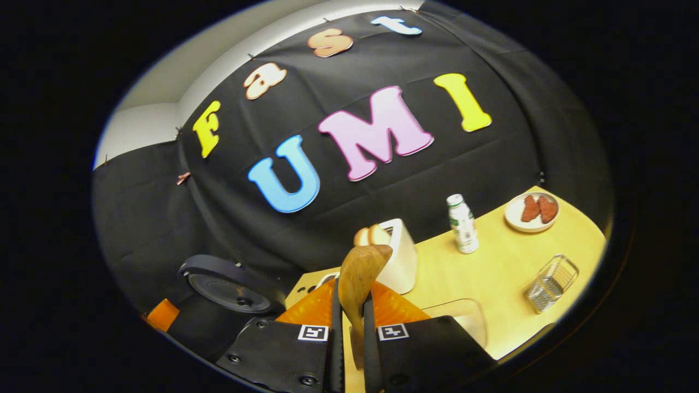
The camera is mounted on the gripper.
Q: Tell me the distance between the point at (420, 283) and the point at (309, 231). Measure in millimeters.
A: 535 mm
Q: Estimate the distance from the camera to the point at (498, 200). Measure in millimeters.
A: 612 mm
Q: Can you tell how far the point at (296, 122) is from the camera, in millimeters?
A: 643 mm
Q: Any idea how far the point at (498, 200) is from the point at (394, 71), in millimeters?
A: 799 mm
Q: Give me the range from the camera to the point at (309, 231). Measure in millimeters.
A: 777 mm
